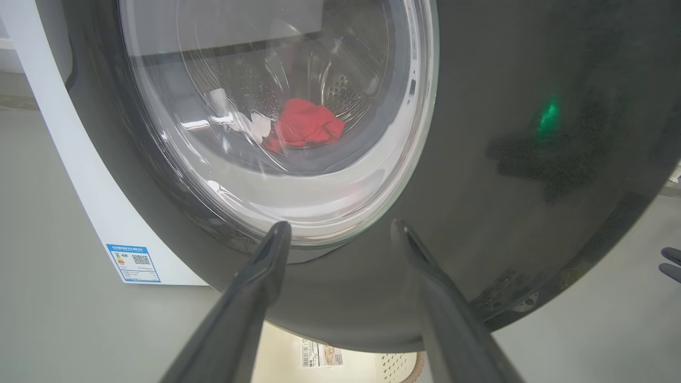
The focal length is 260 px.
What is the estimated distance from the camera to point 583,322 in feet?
2.121

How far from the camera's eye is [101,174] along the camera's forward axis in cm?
35.9

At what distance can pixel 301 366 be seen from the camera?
455 millimetres

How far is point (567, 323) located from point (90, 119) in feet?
3.383

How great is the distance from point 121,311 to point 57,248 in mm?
248

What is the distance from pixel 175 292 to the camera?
0.528 m

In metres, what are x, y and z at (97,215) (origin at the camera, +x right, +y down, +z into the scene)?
(-0.383, 0.045, 0.399)

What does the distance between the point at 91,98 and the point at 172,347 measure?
42.2 centimetres

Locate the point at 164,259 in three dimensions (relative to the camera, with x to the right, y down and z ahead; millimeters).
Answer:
(-323, 136, 475)

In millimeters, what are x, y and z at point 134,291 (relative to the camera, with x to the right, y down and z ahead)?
(-411, 213, 512)

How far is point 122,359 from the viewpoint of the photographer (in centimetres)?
41.6

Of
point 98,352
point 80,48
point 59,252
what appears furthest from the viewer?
point 59,252

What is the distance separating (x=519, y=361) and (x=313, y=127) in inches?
25.65

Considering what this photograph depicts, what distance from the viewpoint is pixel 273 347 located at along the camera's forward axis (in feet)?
1.560

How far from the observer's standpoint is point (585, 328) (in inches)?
24.89

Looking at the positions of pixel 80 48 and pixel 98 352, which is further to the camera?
pixel 98 352

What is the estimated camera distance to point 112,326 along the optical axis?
1.486ft

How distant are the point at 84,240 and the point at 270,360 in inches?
20.38

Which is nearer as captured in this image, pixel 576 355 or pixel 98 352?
pixel 98 352

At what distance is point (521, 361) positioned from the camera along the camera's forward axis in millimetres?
537

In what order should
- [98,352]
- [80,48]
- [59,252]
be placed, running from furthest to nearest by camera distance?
1. [59,252]
2. [98,352]
3. [80,48]

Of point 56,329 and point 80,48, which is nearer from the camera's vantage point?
point 80,48

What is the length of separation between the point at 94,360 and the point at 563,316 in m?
1.027
